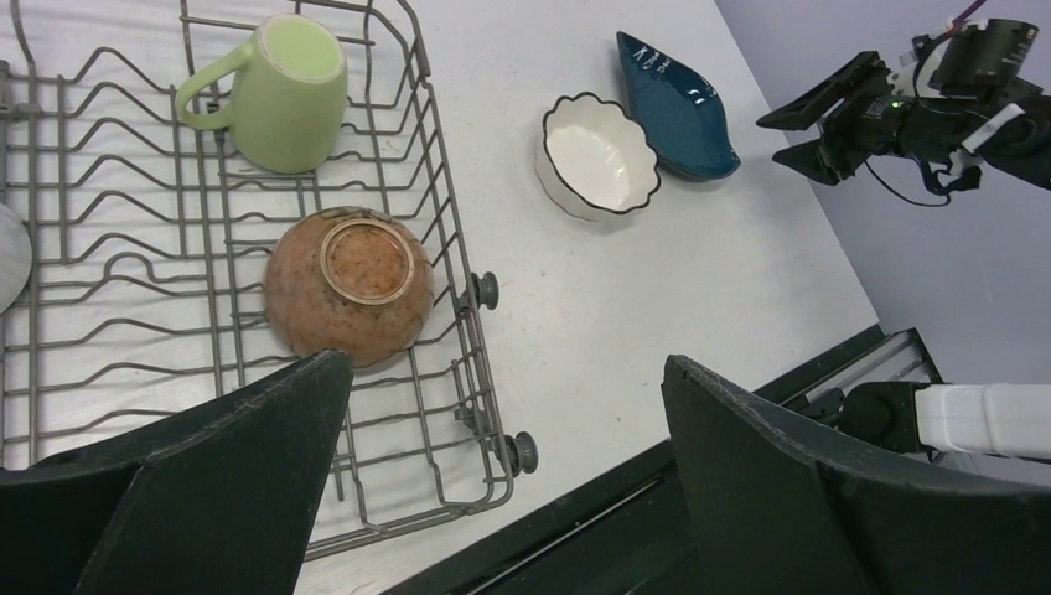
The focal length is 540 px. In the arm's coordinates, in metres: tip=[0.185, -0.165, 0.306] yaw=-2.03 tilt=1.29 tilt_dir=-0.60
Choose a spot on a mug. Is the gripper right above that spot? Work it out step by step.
Mug: at (283, 93)
Spot straight below the gripper: (347, 458)
Gap right in the picture ≈ -0.086 m
Gap up in the picture ≈ 0.230 m
Picture right, in the arm's axes = (cos(yaw), sin(yaw)) = (cos(-2.03), sin(-2.03)) = (-0.443, -0.896)
Picture up, in the arm's axes = (-sin(yaw), cos(yaw)) = (0.896, -0.443)
Move = gap right × picture right + gap up × picture up = -0.086 × (-0.443, -0.896) + 0.230 × (0.896, -0.443) = (0.244, -0.025) m
Target = tip + move = (0.185, -0.165) + (0.244, -0.025) = (0.429, -0.190) m
Length of the move = √(0.244² + (-0.025)²) = 0.245 m
Lined up (within 0.02 m)? 0.245 ≥ 0.02, so no
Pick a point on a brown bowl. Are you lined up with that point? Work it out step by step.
Brown bowl: at (350, 288)
Spot straight below the gripper: (347, 458)
Gap right in the picture ≈ -0.021 m
Gap up in the picture ≈ 0.106 m
Picture right, in the arm's axes = (cos(yaw), sin(yaw)) = (cos(-2.03), sin(-2.03)) = (-0.443, -0.896)
Picture up, in the arm's axes = (-sin(yaw), cos(yaw)) = (0.896, -0.443)
Move = gap right × picture right + gap up × picture up = -0.021 × (-0.443, -0.896) + 0.106 × (0.896, -0.443) = (0.104, -0.028) m
Target = tip + move = (0.185, -0.165) + (0.104, -0.028) = (0.289, -0.193) m
Length of the move = √(0.104² + (-0.028)²) = 0.108 m
Lined up (within 0.02 m)? 0.108 ≥ 0.02, so no
